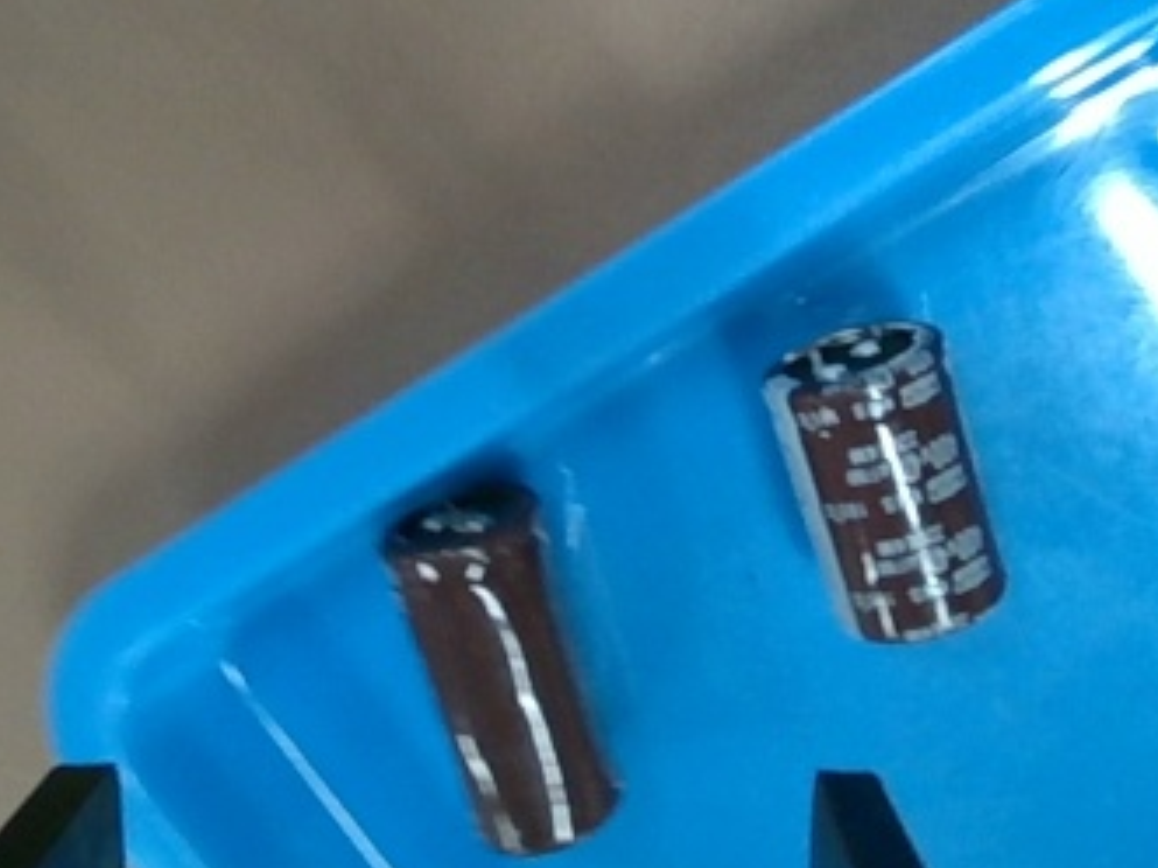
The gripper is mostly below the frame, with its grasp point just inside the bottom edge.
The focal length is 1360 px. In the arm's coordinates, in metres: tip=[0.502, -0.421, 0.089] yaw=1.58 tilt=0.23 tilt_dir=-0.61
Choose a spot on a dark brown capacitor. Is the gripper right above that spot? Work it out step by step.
Dark brown capacitor: at (463, 561)
Going straight down, the gripper lands at: (546, 593)
Error right in the image ~ -0.013 m
Error up in the image ~ 0.007 m
Image right, in the arm's axes = (cos(yaw), sin(yaw)) = (cos(1.58), sin(1.58)) = (-0.009, 1.000)
Image up, in the arm's axes = (-sin(yaw), cos(yaw)) = (-1.000, -0.009)
Move = error right * image right + error up * image up = -0.013 * (-0.009, 1.000) + 0.007 * (-1.000, -0.009) = (-0.007, -0.013) m
Target = tip + move = (0.502, -0.421) + (-0.007, -0.013) = (0.495, -0.434) m
Length of the move = sqrt((-0.007)**2 + (-0.013)**2) = 0.015 m
Lined up (within 0.02 m)? 0.015 < 0.02, so yes
